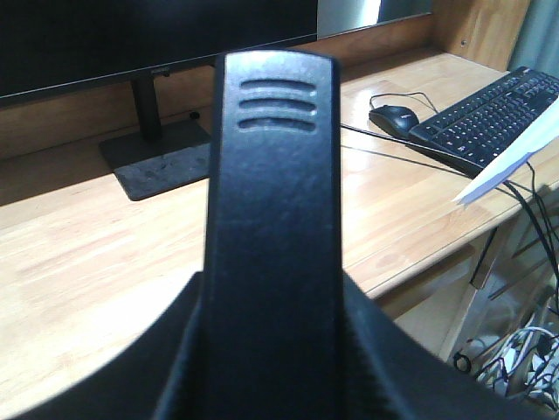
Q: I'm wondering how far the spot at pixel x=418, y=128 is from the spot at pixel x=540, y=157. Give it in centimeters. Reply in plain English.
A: The distance from the spot at pixel x=540, y=157 to the spot at pixel x=418, y=128 is 20.5 cm.
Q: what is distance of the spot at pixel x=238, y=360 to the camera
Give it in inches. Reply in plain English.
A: Relative to the camera, the spot at pixel x=238, y=360 sits at a depth of 3.0 in.
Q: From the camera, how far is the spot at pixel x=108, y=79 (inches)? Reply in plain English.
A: The spot at pixel x=108, y=79 lies at roughly 21.5 in from the camera.
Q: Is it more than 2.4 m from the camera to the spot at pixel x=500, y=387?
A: No.
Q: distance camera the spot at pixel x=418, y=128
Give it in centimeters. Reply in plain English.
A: Relative to the camera, the spot at pixel x=418, y=128 sits at a depth of 71.7 cm.
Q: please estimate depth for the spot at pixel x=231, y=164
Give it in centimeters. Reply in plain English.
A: In camera coordinates, the spot at pixel x=231, y=164 has a depth of 9.7 cm.
